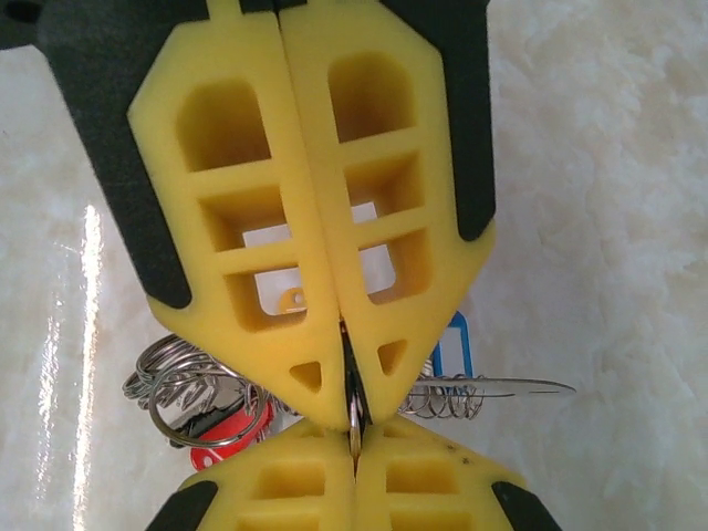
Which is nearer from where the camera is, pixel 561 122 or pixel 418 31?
pixel 418 31

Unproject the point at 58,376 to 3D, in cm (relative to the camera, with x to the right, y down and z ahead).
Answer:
(-14.6, 5.2, 21.2)

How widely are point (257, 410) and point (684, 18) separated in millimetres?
452

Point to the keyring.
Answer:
(352, 413)

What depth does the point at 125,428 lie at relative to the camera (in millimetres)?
211

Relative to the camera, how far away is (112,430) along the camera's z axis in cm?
21.0

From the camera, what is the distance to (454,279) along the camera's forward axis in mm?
69

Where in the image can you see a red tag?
(216, 451)

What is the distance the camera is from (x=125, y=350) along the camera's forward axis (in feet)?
0.722

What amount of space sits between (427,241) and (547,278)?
0.772ft

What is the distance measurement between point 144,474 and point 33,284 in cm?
11.1

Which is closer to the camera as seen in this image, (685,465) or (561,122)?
(685,465)

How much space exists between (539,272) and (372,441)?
230 mm

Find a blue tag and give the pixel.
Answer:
(453, 352)

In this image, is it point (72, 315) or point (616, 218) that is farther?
point (616, 218)

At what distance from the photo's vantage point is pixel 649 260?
0.955ft

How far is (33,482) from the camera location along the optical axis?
0.652ft

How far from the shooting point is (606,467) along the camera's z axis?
0.248m

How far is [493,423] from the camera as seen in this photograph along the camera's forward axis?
0.244m

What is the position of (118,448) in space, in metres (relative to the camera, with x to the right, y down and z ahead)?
(-0.114, 0.086, 0.208)
